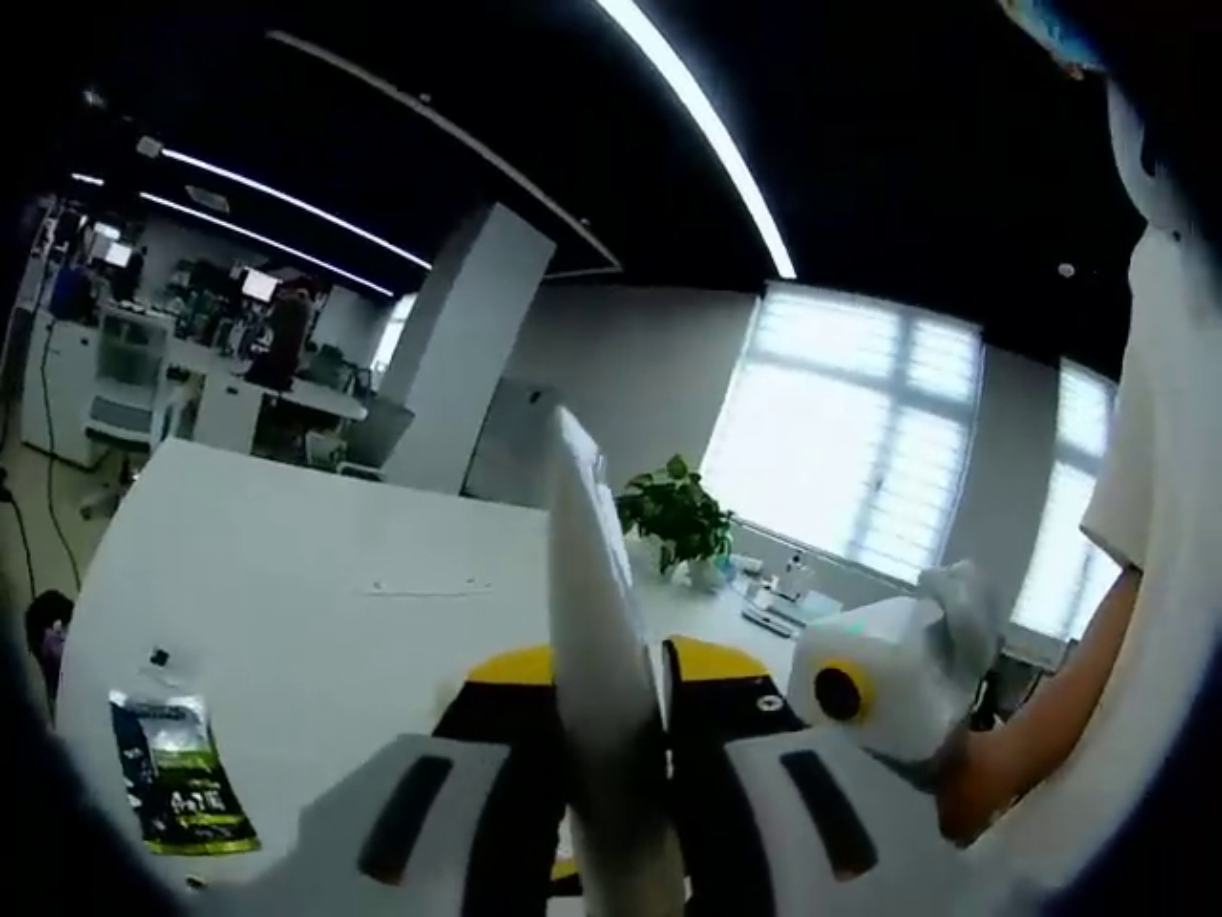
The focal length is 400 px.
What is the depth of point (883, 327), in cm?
224.5
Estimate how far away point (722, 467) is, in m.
2.712
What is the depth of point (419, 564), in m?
0.682
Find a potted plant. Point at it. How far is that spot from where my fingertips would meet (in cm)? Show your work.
Where the fingertips would meet: pixel (609, 614), depth ≈ 12.4 cm
Potted plant: pixel (663, 505), depth ≈ 116.7 cm
Ahead = object depth − fingertip depth = 116.7 − 12.4 = 104.3 cm
Right of the fingertips ≈ 13.6 cm
Down from the fingertips ≈ 8.4 cm
Straight-line distance = √(ahead² + right² + down²) = √(104.3² + 13.6² + 8.4²) = 105.5 cm
